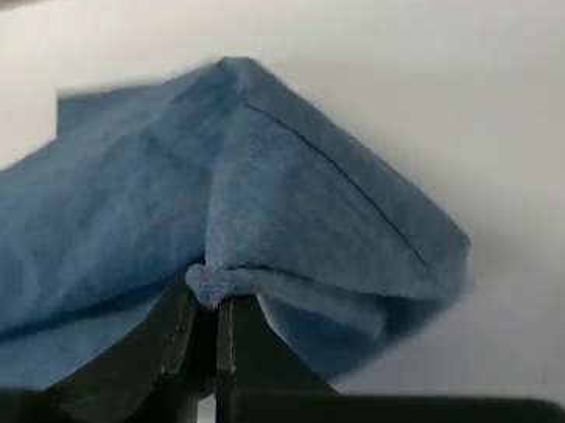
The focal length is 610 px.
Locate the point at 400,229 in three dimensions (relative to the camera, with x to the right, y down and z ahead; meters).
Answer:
(0.037, 0.006, 0.196)

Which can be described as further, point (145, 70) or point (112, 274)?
point (145, 70)

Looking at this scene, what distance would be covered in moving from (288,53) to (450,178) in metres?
0.173

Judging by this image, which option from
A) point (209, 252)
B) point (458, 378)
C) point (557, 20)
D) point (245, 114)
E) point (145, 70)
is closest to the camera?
point (209, 252)

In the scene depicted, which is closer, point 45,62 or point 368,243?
point 368,243

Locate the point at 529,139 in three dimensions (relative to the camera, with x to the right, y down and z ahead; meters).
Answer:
(0.155, -0.046, 0.394)

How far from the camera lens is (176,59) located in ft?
1.787

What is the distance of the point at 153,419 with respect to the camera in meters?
0.063

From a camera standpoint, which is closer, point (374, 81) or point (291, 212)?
point (291, 212)

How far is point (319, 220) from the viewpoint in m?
0.164

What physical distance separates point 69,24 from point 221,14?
0.195 meters

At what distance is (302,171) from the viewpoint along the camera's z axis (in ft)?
0.533

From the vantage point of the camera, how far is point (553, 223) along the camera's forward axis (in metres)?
0.372

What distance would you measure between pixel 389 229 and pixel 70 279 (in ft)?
0.320

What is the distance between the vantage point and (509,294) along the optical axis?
1.211 ft

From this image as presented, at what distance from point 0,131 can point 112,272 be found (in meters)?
0.533

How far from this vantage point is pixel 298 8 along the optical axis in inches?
19.88

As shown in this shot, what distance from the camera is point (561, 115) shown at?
39.0cm

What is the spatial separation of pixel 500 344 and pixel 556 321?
0.033 metres

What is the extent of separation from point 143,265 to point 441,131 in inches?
12.03

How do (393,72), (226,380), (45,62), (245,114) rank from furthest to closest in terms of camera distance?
(45,62), (393,72), (245,114), (226,380)

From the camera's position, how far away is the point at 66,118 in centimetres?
54.3

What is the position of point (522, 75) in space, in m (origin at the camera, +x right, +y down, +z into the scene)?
(0.156, -0.089, 0.409)
